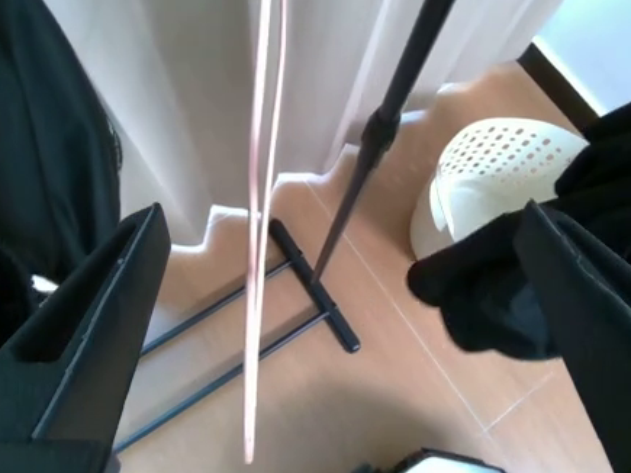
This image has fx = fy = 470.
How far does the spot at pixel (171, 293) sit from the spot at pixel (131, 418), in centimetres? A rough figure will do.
Estimated: 31 cm.
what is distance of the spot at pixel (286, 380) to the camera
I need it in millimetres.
Close to 1171 mm.
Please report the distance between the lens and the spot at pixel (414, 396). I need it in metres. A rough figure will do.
It's about 1.19 m away.
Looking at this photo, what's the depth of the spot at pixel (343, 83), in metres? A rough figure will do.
It's roughly 0.93 m from the lens.
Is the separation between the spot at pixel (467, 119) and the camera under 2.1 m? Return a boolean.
true
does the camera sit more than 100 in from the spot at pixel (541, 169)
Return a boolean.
false
